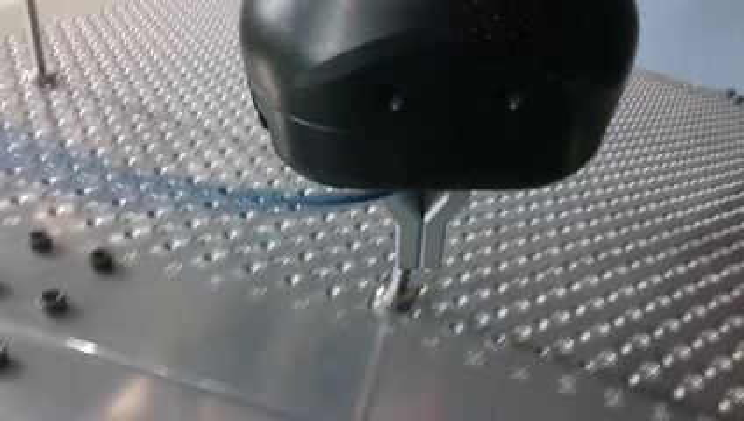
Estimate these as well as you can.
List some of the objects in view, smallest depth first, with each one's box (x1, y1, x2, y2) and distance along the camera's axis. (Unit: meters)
- black screw: [37, 289, 68, 316], 0.213 m
- black screw: [89, 247, 114, 274], 0.233 m
- black screw: [28, 230, 54, 253], 0.236 m
- black screw: [395, 286, 421, 314], 0.261 m
- metal rod: [26, 0, 51, 84], 0.359 m

